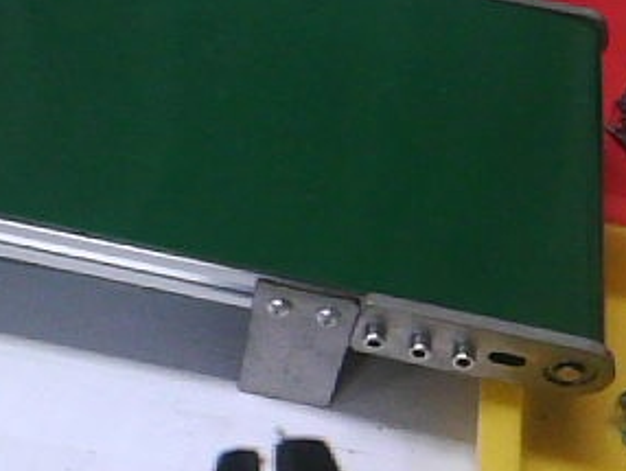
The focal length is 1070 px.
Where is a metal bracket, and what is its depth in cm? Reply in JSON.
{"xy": [303, 327], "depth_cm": 34.6}
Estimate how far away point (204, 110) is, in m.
0.372
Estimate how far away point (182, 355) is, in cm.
39.5
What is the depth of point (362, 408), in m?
0.390
